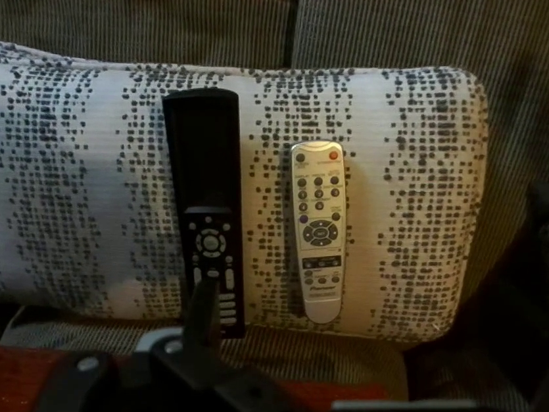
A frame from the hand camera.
How far does the remote seen at <317, 155> extend at its longest?
~16.4 centimeters
How wide do my fingers need to spread to hold the remote seen at <317, 155>?
~4.4 centimeters
What depth would a depth sensor at the camera report for the remote seen at <317, 155>?
~40.5 centimeters
